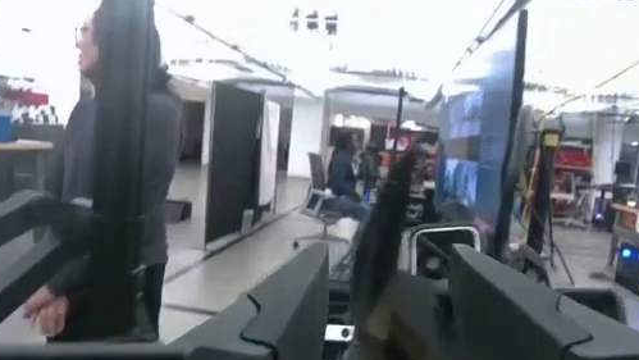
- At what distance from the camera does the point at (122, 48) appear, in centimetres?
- 39.0 cm
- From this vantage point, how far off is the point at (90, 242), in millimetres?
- 392 mm
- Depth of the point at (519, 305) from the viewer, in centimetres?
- 6.8 cm
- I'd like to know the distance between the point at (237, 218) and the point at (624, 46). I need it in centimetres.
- 456.9 cm
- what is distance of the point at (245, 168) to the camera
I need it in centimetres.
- 477.3 cm
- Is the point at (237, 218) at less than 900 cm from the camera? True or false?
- True
